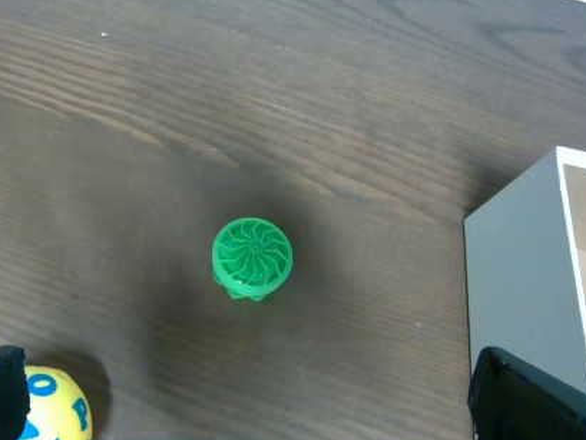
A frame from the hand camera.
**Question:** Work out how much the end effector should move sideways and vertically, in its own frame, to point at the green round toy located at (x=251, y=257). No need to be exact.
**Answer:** 0.01 meters to the right / 0.08 meters down

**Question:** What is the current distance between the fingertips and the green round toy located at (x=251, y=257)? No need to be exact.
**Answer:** Roughly 0.20 meters

